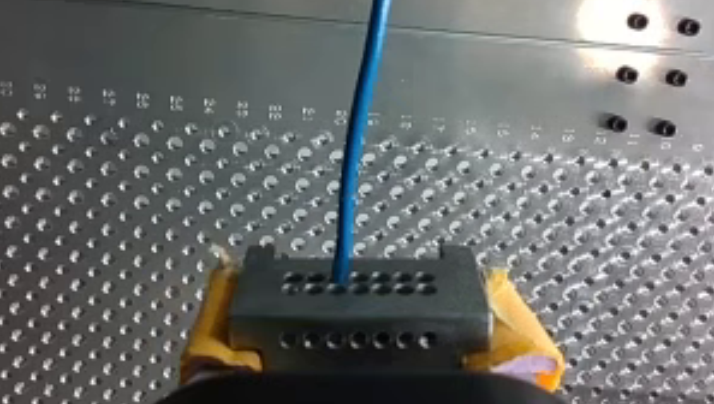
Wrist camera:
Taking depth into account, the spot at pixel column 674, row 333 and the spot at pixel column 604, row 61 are 8 in apart.
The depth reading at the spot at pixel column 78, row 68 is 17 in.
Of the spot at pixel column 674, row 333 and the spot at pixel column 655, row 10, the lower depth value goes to the spot at pixel column 655, row 10.
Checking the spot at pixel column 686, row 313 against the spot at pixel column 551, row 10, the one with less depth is the spot at pixel column 551, row 10.
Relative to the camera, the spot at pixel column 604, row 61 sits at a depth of 17 in.
